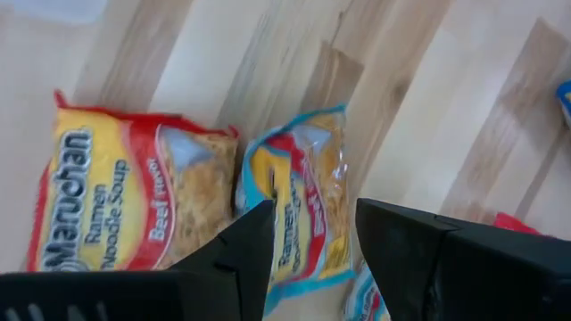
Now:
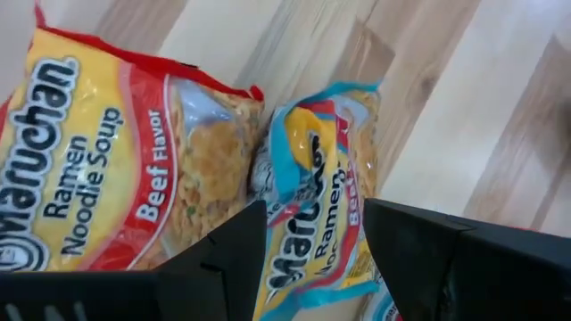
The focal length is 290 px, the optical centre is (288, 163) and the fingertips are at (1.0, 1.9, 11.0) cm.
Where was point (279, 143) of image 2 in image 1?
[248, 175]
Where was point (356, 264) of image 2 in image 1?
[331, 258]
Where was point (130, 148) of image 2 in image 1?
[137, 188]
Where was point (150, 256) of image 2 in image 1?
[163, 265]
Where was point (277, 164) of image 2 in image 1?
[249, 191]
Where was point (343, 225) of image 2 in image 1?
[304, 237]
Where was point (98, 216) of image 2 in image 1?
[122, 239]
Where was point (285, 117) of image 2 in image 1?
[252, 155]
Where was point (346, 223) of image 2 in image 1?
[310, 233]
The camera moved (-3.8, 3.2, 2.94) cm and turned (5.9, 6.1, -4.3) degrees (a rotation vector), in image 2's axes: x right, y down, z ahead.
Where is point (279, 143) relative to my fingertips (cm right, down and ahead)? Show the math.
Match in image 1: (248, 175)
Lens distortion: small
With the camera's turn undone = (248, 175) rotated by (-5.9, -6.1, 4.3) degrees = (213, 201)
Disparity in x = 213 - 279 = -66 px
Pixels from centre = 213 - 288 = -75 px
Depth = (focal length * move right - pixels from centre * move ahead) / disparity = (290 * (-3.8) - (-75) * 2.94) / (-66) = (-1102 - (-220.5)) / (-66) = -881.5 / (-66) = 13.4 cm
Right of the camera = (x - centre x) * depth / focal length = (279 - 288) * 13.4 / 290 = -0.4 cm
Down from the camera = (y - centre y) * depth / focal length = (143 - 163) * 13.4 / 290 = -0.9 cm
From the fingertips = (right, down, depth) - fingertips = (-0.4, -0.9, 13.4) - (1.0, 1.9, 11.0) = (-1.4, -2.8, 2.4) cm
Between the fingers? no
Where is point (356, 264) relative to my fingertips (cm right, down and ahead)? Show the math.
Match in image 1: (331, 258)
Lens distortion: small
With the camera's turn undone = (331, 258) rotated by (-5.9, -6.1, 4.3) degrees = (292, 293)
Disparity in x = 292 - 356 = -64 px
Pixels from centre = 292 - 288 = 4 px
Depth = (focal length * move right - pixels from centre * move ahead) / disparity = (290 * (-3.8) - 4 * 2.94) / (-64) = (-1102 - 11.76) / (-64) = -1113.76 / (-64) = 17.4 cm
Right of the camera = (x - centre x) * depth / focal length = (356 - 288) * 17.4 / 290 = 4.1 cm
Down from the camera = (y - centre y) * depth / focal length = (264 - 163) * 17.4 / 290 = 6.1 cm
From the fingertips = (right, down, depth) - fingertips = (4.1, 6.1, 17.4) - (1.0, 1.9, 11.0) = (3.1, 4.2, 6.4) cm
Between the fingers? no
